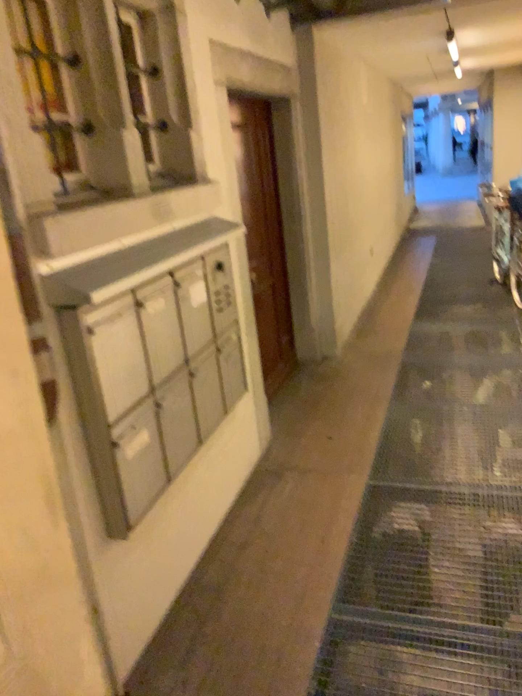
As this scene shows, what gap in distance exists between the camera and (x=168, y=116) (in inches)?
100

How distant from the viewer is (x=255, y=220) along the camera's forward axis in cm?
414

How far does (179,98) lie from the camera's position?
2.61 metres

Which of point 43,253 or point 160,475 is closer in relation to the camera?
point 43,253

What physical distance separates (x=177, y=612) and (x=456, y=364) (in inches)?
118

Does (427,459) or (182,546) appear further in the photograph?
(427,459)

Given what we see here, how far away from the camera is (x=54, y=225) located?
67.9 inches

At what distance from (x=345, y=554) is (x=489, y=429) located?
144cm

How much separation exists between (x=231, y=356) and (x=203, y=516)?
30.4 inches

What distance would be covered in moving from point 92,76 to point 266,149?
7.34 feet

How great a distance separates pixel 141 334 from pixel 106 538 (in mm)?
710

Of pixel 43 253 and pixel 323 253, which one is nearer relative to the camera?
pixel 43 253

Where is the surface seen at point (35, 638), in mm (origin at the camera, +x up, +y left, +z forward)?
(-761, 572, 1474)

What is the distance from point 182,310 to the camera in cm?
234

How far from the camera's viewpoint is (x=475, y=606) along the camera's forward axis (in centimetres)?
226

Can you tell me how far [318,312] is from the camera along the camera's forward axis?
4.77 metres

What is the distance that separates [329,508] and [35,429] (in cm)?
190

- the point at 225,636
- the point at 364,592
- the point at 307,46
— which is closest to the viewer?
the point at 225,636

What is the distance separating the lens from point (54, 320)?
1596mm

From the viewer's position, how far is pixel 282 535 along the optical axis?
9.16ft

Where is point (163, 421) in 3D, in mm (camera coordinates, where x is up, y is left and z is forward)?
(-309, 368, 2203)

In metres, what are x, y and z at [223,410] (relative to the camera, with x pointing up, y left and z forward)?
(-0.34, 0.18, 2.82)

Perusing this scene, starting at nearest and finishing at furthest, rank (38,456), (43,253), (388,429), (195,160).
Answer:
(38,456), (43,253), (195,160), (388,429)
